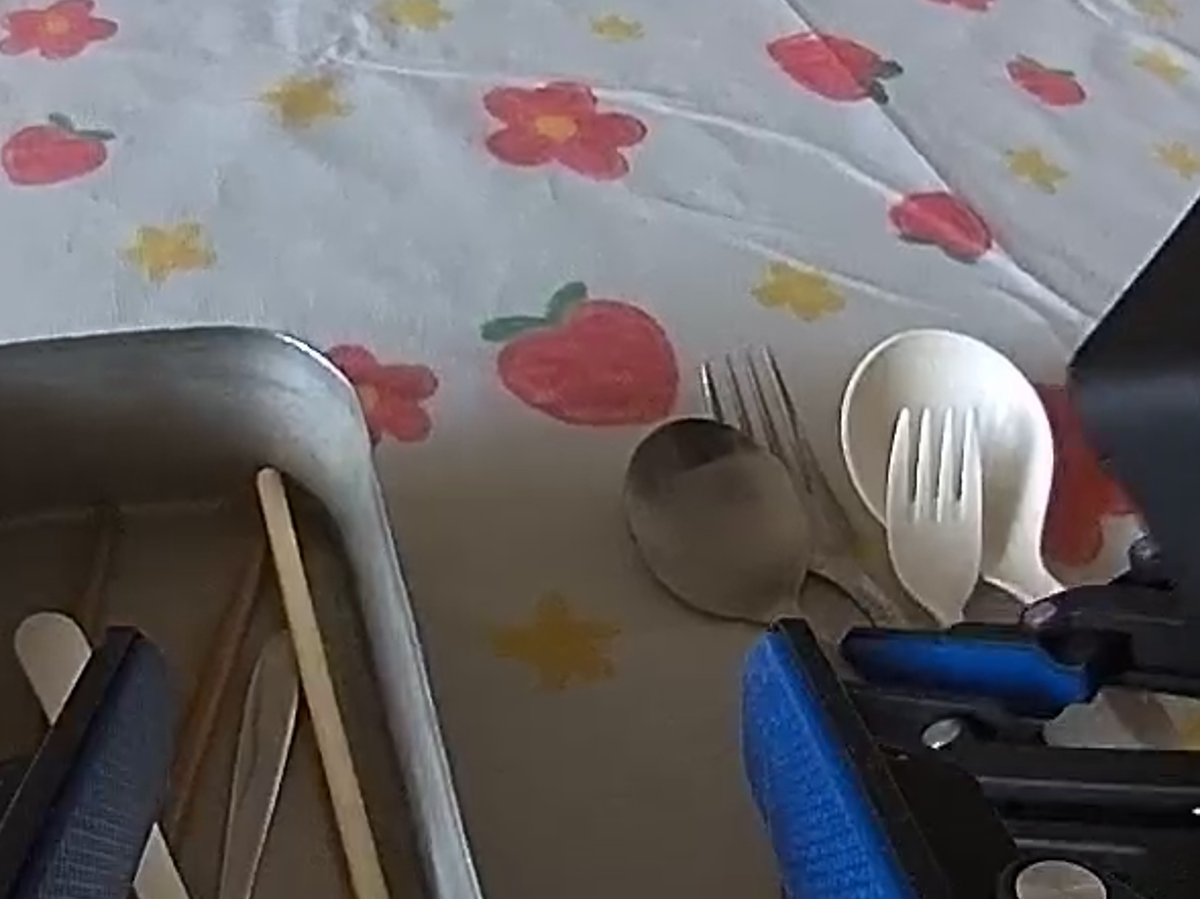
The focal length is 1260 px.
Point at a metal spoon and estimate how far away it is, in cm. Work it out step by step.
Location: (718, 516)
Opposite edges: (623, 489), (812, 549)
Size in pixels = √((812 - 623)² + (549 - 489)²) = 198 px
True size ≈ 4.8 cm
Distance from the camera = focal length × true size / size in pixels = 1260 × 4.8 / 198 = 30.5 cm
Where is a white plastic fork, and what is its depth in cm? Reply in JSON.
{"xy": [932, 498], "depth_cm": 28.4}
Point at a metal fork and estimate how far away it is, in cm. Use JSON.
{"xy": [750, 396], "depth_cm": 32.7}
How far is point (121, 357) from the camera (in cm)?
24.9
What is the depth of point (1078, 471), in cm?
31.5
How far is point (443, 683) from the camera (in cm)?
25.7
